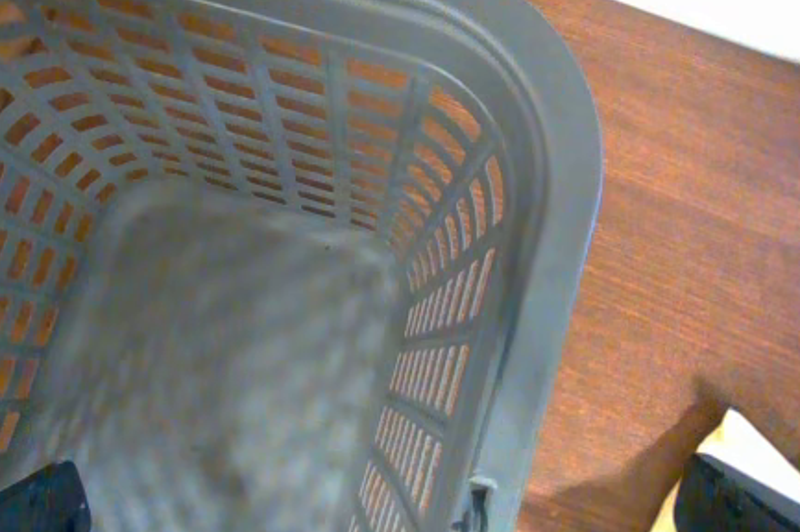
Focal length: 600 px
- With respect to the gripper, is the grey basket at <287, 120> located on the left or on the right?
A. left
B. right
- A. left
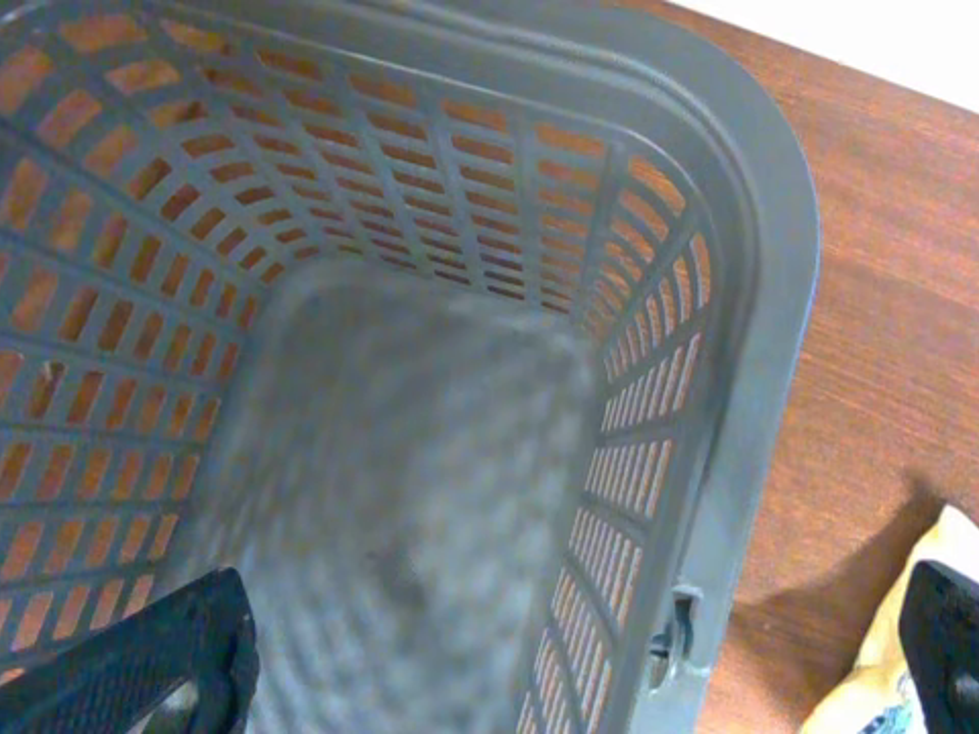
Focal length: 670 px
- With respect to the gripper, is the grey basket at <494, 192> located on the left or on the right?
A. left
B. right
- A. left
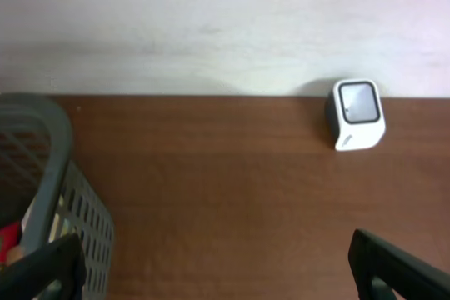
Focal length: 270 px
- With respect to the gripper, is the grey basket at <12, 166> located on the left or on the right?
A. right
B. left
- B. left
